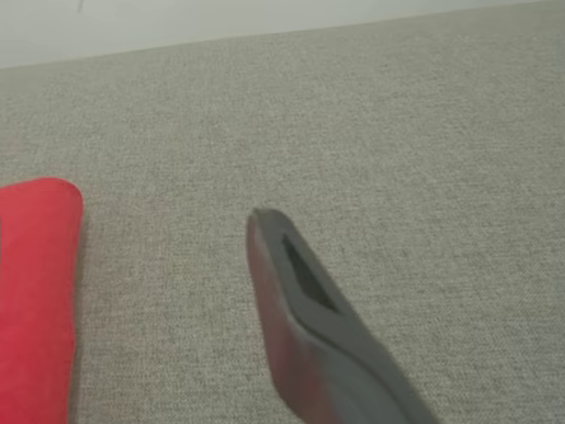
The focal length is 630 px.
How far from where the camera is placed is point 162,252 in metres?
0.24

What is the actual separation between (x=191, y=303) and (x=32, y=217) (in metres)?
0.07

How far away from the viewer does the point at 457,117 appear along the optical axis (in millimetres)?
322

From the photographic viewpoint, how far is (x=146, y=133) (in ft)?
1.05

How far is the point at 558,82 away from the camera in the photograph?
0.35 metres

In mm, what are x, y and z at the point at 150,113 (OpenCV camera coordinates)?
(-72, -55, 338)

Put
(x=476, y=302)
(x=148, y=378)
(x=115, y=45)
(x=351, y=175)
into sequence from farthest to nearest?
(x=115, y=45), (x=351, y=175), (x=476, y=302), (x=148, y=378)

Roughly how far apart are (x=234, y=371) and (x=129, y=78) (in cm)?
24.5

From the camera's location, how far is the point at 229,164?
0.29 metres

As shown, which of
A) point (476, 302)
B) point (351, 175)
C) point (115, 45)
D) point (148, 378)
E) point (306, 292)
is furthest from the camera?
point (115, 45)

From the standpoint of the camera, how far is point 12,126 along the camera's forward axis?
334 mm

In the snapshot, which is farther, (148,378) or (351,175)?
(351,175)

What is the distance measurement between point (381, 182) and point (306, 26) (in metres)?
0.37

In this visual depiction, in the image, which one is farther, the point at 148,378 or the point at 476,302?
the point at 476,302

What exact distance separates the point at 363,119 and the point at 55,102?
181 mm

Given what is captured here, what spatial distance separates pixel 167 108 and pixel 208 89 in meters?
0.03

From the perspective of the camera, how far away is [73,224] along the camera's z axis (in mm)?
232

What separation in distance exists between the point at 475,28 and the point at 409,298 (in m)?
0.26

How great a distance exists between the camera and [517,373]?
0.20 metres

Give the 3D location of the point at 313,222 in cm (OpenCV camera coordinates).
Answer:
(1.2, 0.4, 25.7)

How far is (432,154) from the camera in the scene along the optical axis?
294 millimetres

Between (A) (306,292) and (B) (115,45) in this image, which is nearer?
(A) (306,292)

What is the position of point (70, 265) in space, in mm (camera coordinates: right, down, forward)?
(-77, 19, 217)
